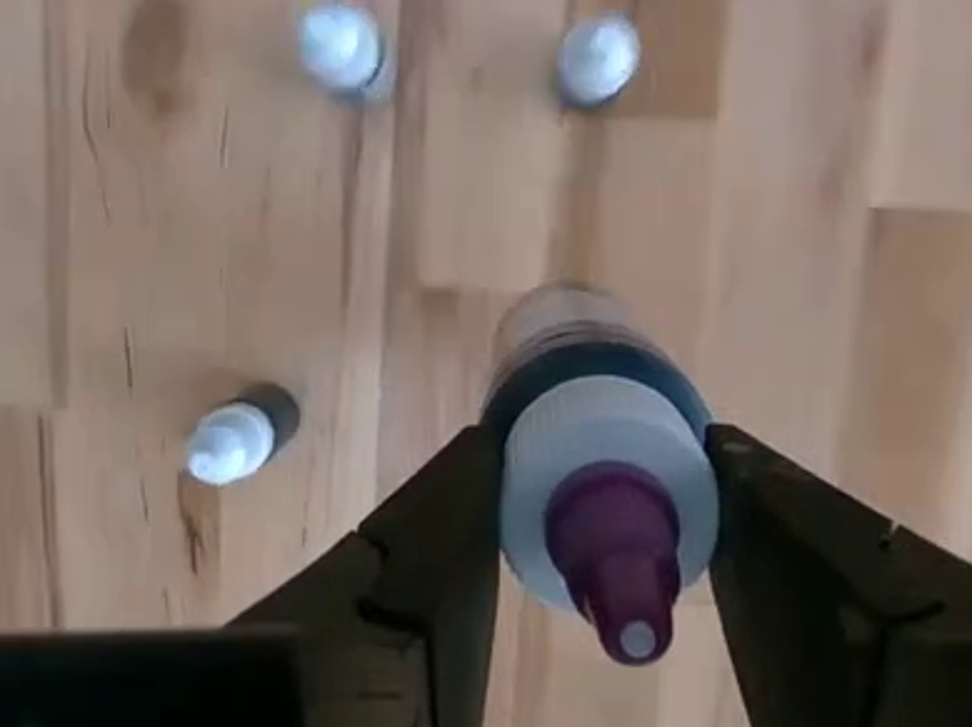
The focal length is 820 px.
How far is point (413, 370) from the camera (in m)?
0.230
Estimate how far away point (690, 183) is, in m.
0.225
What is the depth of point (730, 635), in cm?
9.0
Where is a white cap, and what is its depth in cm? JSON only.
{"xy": [231, 443], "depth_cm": 19.3}
